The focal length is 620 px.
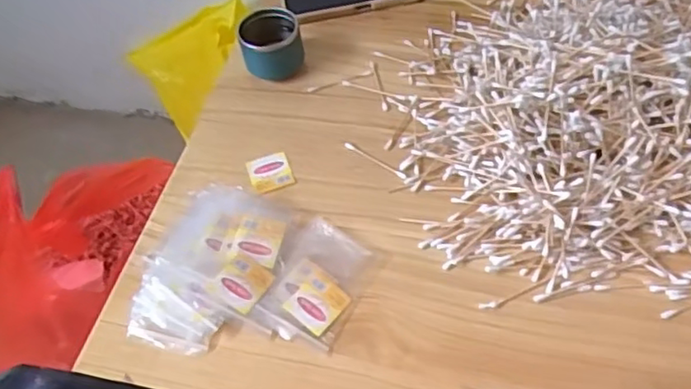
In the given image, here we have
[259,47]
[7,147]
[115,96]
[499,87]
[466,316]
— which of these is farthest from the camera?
[115,96]

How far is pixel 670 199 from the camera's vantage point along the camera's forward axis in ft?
1.668

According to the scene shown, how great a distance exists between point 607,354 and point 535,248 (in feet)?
0.312

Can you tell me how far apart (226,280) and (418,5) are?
40.3cm

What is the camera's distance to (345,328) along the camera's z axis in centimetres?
49.4

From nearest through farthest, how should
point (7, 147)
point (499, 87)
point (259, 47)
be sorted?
1. point (499, 87)
2. point (259, 47)
3. point (7, 147)

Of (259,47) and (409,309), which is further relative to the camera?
(259,47)

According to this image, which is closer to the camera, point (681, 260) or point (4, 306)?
point (681, 260)

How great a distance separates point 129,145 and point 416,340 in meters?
1.276

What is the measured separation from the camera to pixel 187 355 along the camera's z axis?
19.24 inches

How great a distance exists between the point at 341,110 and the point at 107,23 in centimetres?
111.7

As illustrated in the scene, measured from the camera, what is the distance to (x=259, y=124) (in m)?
0.636

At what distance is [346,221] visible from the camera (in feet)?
1.809

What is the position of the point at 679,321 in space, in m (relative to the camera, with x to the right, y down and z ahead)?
(0.257, 0.098, 0.474)

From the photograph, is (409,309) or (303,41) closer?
(409,309)

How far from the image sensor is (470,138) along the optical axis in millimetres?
565

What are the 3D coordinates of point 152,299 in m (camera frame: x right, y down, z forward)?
(-0.156, 0.085, 0.509)

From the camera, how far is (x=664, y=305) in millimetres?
482

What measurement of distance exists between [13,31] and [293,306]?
1267 mm

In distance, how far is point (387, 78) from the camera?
25.82 inches

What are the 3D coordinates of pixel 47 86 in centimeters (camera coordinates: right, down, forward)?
(-72.3, -26.3, 152.2)

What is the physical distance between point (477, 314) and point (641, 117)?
217 mm

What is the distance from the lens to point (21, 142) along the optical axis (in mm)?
1437
